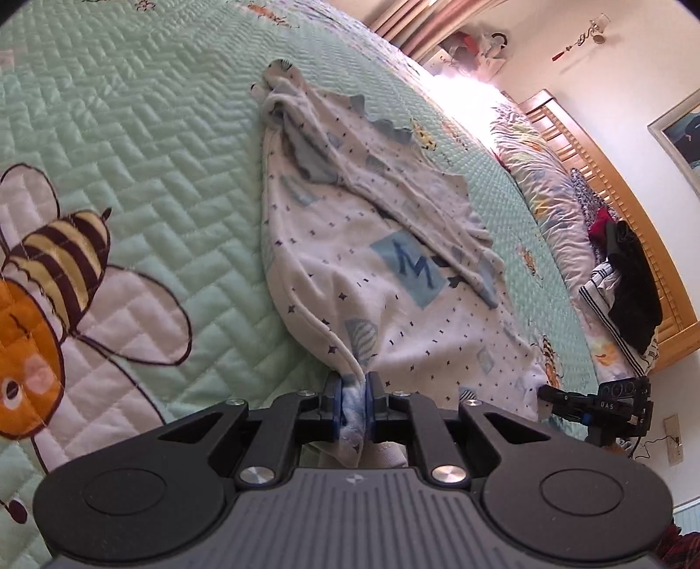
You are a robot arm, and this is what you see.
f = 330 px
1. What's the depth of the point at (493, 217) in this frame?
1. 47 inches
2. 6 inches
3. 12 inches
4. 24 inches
4
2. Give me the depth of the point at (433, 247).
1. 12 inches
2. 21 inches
1
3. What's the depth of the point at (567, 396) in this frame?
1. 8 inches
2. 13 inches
2
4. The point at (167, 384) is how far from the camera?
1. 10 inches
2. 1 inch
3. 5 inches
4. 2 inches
3
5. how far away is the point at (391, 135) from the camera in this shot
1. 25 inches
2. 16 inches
2
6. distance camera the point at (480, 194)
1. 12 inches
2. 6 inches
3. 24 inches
3
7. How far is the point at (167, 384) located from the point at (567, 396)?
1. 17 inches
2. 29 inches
1
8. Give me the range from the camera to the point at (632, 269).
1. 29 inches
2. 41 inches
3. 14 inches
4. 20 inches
1
